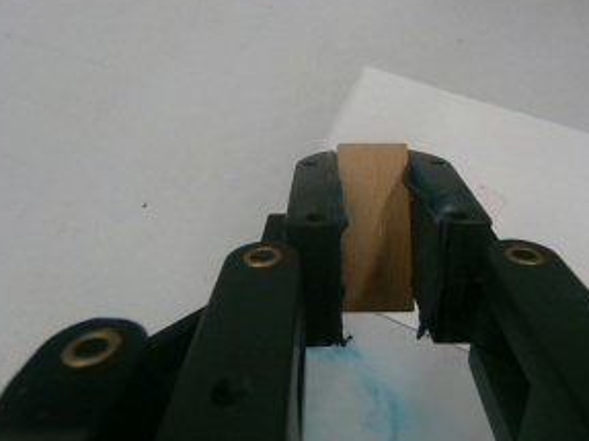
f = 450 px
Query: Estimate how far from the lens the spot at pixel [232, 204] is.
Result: roughly 19.1 centimeters
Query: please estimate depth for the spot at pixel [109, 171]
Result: roughly 20.9 centimeters
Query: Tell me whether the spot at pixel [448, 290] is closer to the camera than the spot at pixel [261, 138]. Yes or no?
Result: yes
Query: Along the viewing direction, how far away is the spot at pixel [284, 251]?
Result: roughly 8.1 centimeters
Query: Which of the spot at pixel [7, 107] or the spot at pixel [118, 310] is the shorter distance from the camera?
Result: the spot at pixel [118, 310]
